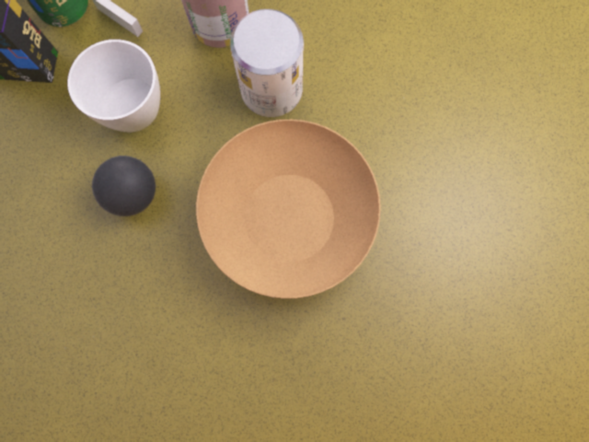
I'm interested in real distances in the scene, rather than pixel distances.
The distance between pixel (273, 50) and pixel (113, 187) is 216 mm.
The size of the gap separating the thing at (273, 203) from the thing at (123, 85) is 95 mm.
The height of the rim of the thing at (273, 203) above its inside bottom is 56 mm.
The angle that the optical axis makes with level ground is 77°.
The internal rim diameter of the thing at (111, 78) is 90 mm.
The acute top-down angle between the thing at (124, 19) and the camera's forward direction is 52°.
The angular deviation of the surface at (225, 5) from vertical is 0°.
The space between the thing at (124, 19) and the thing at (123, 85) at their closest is 53 mm.
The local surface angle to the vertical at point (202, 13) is 0°.
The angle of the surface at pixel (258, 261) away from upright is 46°.
